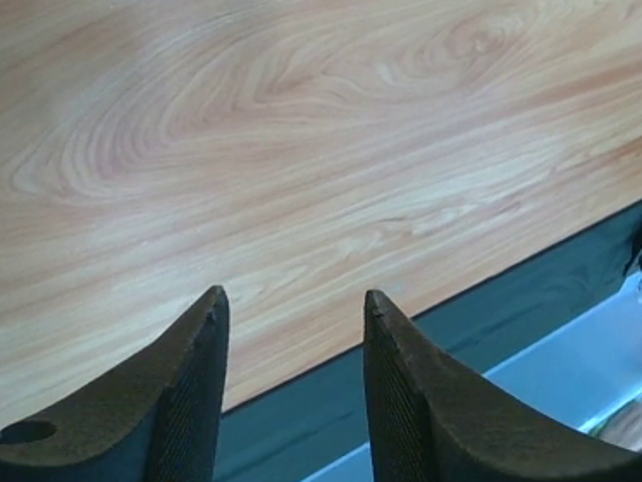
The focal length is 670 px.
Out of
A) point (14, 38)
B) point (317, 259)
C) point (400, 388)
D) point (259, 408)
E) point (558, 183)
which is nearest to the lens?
point (400, 388)

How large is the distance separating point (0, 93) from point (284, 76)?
0.076 metres

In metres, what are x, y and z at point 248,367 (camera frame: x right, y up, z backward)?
(-0.032, -0.055, -0.293)

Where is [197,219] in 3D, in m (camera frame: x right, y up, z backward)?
(-0.039, 0.007, -0.209)

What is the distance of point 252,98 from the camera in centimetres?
18.7

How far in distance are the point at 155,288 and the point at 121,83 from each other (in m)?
0.081

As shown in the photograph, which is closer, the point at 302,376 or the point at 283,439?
the point at 302,376

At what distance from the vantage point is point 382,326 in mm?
120

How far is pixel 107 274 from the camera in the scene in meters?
0.203

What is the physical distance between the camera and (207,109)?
0.592ft

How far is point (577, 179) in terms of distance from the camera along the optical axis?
358 mm

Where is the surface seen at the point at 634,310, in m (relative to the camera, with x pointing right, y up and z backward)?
(0.289, -0.064, -0.629)

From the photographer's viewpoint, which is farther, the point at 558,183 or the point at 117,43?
the point at 558,183

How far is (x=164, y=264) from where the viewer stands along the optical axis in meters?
0.215

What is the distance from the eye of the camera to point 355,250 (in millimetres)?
277

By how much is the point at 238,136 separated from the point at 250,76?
0.020 meters

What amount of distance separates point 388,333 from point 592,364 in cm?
63.0

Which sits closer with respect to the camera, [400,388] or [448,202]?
[400,388]

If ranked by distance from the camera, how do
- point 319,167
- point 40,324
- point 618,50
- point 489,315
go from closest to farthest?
point 40,324 → point 319,167 → point 618,50 → point 489,315

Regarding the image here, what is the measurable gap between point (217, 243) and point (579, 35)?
163mm

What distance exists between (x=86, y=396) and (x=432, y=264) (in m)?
0.255

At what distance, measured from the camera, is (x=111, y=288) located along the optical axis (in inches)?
8.18

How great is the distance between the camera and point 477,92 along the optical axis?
0.816 feet
